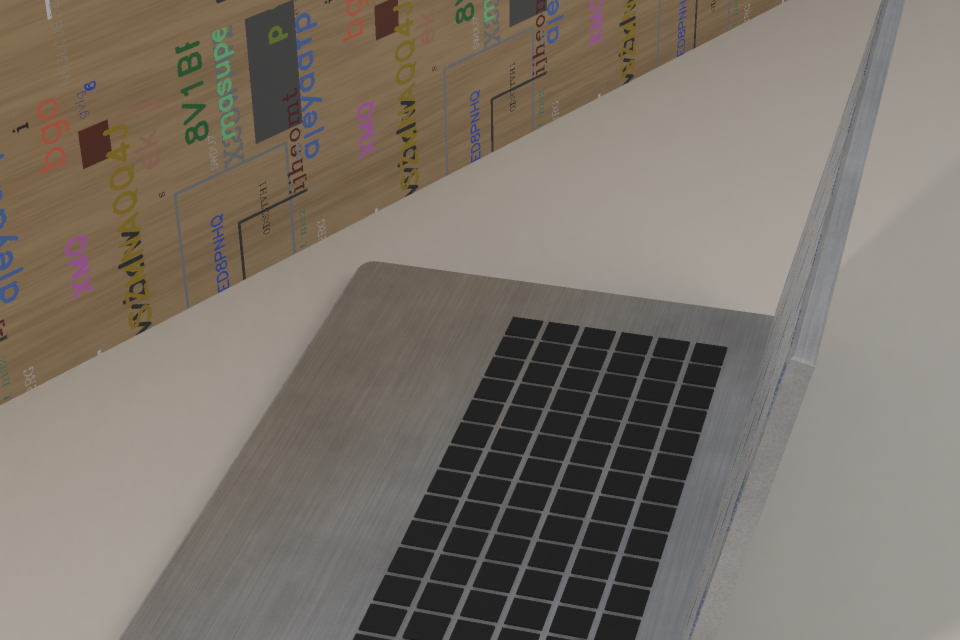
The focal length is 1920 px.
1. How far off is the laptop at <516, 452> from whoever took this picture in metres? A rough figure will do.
0.89
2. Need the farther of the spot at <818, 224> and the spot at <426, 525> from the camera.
spot at <426, 525>
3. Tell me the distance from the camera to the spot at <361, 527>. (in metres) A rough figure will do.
0.85
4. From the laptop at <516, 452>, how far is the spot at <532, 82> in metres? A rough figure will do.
0.35
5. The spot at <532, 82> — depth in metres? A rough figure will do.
1.17
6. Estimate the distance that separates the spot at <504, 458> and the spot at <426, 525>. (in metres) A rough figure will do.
0.06
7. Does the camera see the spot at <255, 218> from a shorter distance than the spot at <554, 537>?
No
